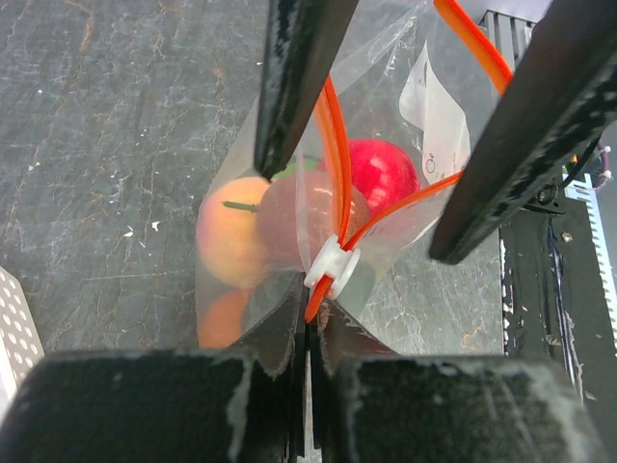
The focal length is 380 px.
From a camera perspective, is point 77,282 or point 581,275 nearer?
point 77,282

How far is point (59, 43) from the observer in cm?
46.2

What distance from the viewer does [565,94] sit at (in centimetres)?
5.6

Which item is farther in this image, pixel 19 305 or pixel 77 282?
pixel 77 282

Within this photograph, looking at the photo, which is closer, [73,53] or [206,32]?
[73,53]

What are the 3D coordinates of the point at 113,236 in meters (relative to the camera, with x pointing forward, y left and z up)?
(0.349, 0.188, -0.005)

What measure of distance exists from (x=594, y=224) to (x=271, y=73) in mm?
499

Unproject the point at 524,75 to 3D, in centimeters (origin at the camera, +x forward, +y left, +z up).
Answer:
(6.9, -3.9, 2.9)

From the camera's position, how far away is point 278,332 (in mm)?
87

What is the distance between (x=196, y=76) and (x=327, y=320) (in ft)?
1.495

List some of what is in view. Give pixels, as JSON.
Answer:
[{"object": "red apple", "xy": [382, 172]}, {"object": "white slider", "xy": [333, 262]}]

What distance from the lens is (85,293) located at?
1.052 feet

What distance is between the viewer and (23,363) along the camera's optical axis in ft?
0.798

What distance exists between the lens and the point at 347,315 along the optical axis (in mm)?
99

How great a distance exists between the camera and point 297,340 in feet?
0.276

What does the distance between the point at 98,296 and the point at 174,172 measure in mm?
144

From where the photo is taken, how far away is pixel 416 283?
14.60 inches

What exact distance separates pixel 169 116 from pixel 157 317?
0.236m
